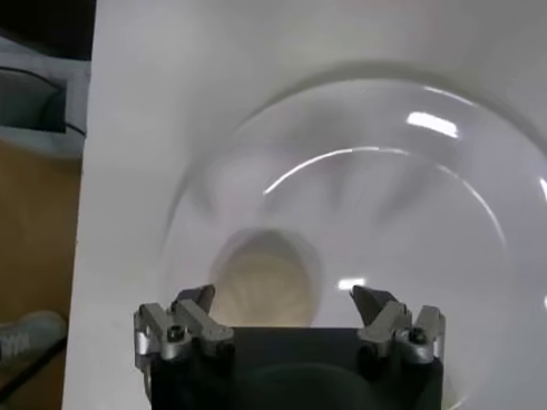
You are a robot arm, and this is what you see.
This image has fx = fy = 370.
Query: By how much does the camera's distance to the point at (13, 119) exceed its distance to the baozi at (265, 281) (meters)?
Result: Around 0.537 meters.
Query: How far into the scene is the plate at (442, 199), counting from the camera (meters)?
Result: Around 0.281 meters.
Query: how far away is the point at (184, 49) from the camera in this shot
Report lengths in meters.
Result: Around 0.294 meters.
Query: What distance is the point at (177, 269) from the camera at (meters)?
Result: Around 0.276 meters.
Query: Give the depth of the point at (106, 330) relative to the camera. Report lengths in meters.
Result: Around 0.301 meters.
